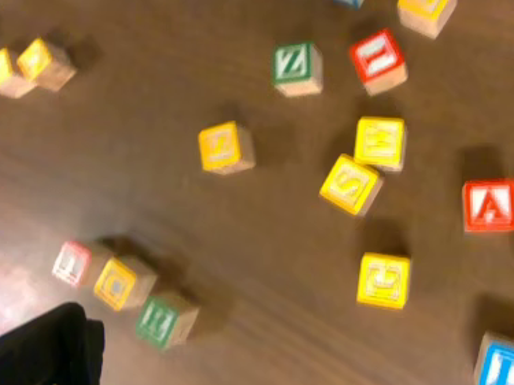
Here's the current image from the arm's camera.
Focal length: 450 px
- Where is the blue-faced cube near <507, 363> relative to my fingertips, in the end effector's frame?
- The gripper should go 12 cm right, 14 cm down and 12 cm forward.
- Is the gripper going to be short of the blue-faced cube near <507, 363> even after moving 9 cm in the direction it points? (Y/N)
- Y.
